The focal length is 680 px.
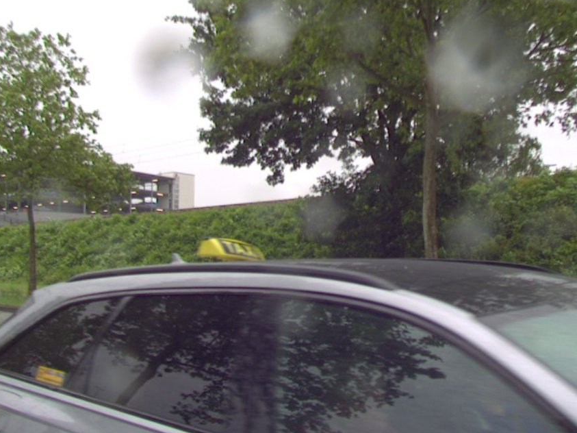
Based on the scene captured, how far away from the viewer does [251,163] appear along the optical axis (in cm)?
3035

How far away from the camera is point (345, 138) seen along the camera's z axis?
24365mm

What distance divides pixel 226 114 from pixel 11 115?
26.8 feet

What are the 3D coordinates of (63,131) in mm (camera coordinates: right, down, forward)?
(-8792, -3196, 26878)

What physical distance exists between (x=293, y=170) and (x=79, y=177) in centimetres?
803

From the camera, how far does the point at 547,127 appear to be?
59.7 feet

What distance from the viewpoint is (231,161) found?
29.2 meters

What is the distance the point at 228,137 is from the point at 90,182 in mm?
5773

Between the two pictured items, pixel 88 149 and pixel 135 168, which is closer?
pixel 88 149

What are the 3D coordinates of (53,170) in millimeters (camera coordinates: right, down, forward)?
(-9257, -1742, 27111)

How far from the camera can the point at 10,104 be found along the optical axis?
25765 millimetres

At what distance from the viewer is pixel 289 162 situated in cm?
2550

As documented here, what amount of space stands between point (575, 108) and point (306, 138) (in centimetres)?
886

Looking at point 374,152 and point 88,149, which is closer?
point 374,152

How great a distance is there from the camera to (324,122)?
79.9 ft

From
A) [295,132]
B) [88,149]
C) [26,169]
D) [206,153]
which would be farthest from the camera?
[206,153]

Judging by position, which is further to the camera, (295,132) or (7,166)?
(7,166)

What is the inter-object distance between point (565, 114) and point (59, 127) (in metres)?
19.9

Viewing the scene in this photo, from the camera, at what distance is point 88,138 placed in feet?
84.0

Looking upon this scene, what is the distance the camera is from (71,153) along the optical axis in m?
26.4

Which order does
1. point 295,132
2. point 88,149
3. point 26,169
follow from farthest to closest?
point 26,169
point 88,149
point 295,132

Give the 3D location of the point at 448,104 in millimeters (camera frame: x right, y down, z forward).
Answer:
(4115, -2779, 17668)

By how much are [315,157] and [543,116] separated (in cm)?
770
